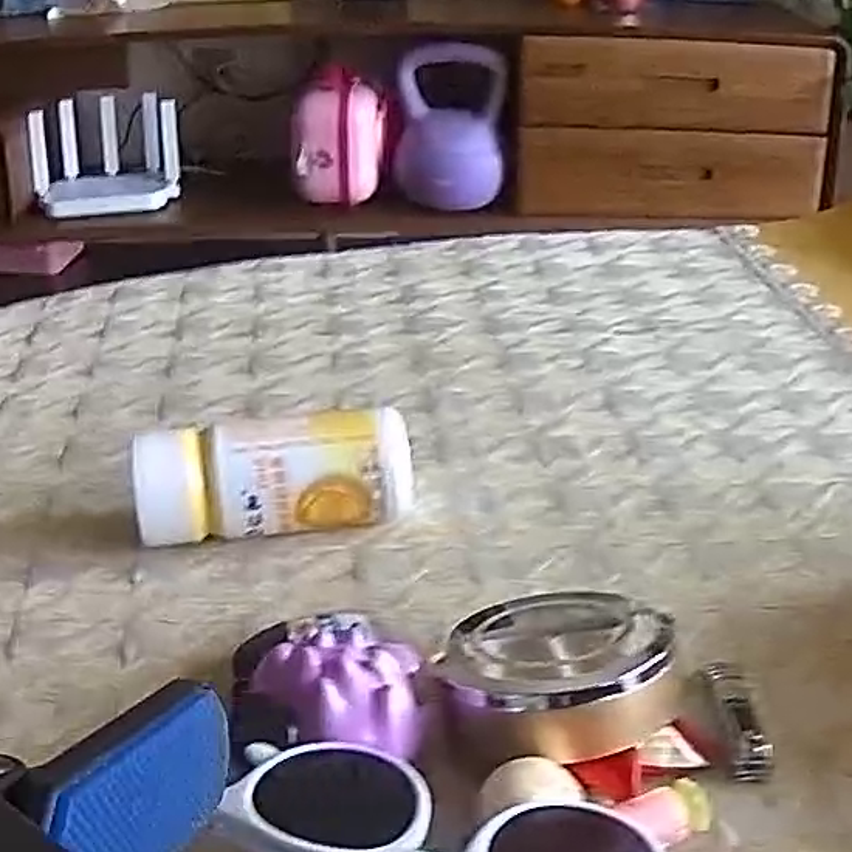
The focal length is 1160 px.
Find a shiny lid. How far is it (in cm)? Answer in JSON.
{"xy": [556, 649], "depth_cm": 34.0}
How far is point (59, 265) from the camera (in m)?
1.949
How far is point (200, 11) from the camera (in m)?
1.777
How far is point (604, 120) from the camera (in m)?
1.768
